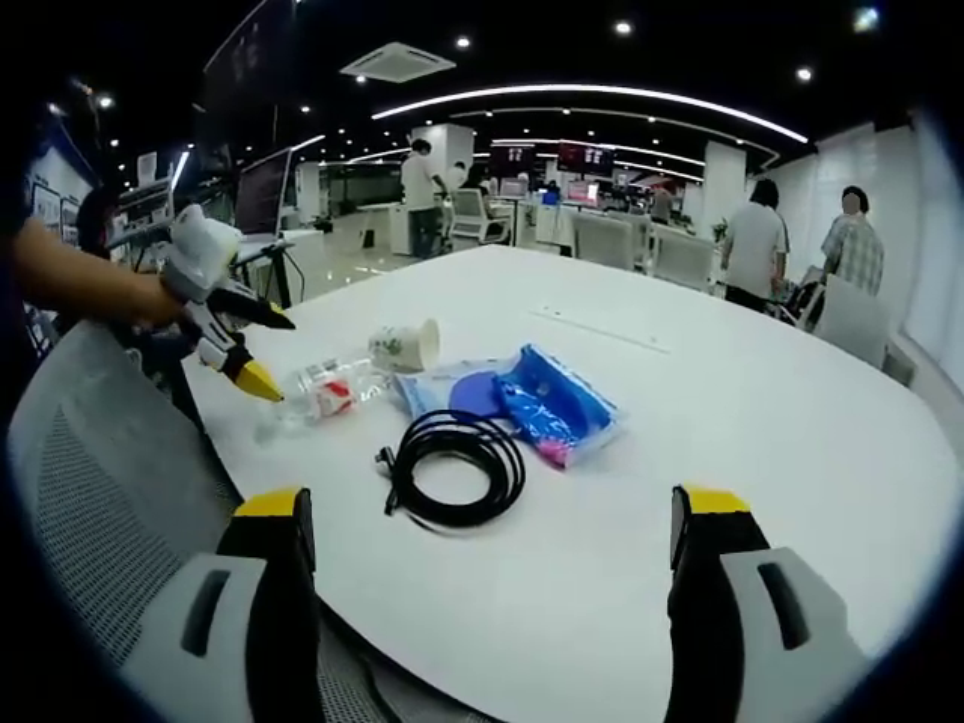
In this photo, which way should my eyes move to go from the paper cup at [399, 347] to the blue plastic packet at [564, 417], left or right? right
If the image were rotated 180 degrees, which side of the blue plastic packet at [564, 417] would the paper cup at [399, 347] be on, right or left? right
